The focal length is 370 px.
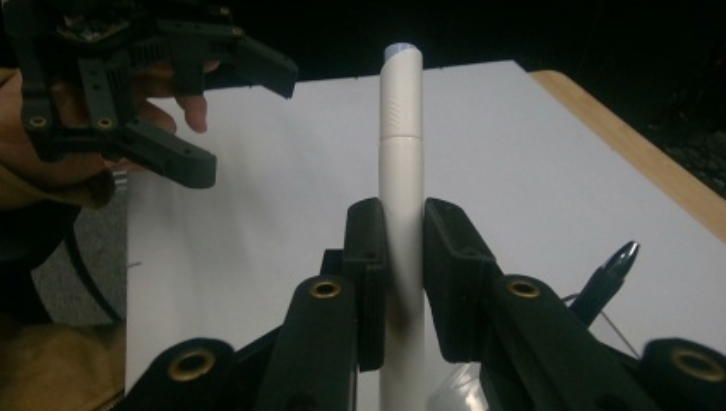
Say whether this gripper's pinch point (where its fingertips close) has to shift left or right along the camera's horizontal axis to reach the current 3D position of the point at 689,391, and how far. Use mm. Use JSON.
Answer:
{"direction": "right", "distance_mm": 34}

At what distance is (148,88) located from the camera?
9.69 inches

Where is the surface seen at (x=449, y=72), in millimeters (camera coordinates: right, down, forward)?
(117, -180, 499)

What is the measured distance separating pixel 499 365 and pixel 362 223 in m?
0.04

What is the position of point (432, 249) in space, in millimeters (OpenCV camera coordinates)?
(17, 11, 92)

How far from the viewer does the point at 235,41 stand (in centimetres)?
22.9

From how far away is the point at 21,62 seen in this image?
0.17 meters

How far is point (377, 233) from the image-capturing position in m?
0.09

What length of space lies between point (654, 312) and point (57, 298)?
4.019ft

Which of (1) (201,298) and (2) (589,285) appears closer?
(2) (589,285)

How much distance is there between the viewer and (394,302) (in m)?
0.10

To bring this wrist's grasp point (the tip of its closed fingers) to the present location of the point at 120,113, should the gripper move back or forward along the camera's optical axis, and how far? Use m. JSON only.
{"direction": "forward", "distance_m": 0.061}

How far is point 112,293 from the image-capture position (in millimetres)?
922

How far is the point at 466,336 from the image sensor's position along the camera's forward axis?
3.04 inches

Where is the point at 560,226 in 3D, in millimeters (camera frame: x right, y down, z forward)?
(183, 19, 341)

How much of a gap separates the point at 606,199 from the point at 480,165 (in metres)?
0.13

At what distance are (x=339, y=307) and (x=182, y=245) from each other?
0.25 metres

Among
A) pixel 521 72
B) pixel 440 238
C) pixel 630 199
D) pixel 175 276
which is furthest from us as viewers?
pixel 521 72

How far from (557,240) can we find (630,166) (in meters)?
0.17

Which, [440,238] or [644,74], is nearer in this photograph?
[440,238]

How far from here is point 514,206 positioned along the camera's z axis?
35.1 centimetres

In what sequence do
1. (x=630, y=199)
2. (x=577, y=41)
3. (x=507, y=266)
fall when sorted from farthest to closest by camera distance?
(x=577, y=41) → (x=630, y=199) → (x=507, y=266)

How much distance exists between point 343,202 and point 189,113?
5.48 inches

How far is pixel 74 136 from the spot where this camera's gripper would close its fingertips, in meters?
0.15

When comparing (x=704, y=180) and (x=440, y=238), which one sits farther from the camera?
(x=704, y=180)

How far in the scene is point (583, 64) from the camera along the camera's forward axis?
135.9cm

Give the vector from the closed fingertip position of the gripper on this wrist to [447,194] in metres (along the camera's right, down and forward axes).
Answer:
(0.071, -0.020, 0.238)
